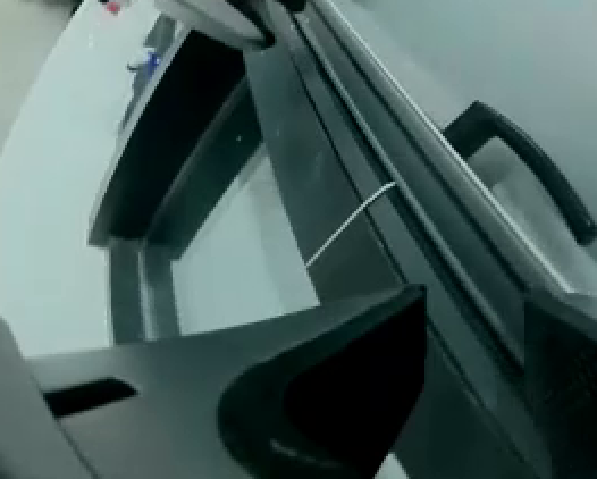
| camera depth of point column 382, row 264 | 198 mm |
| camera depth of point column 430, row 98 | 270 mm |
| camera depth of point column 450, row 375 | 164 mm |
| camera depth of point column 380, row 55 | 327 mm |
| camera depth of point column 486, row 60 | 226 mm |
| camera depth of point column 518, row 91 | 203 mm |
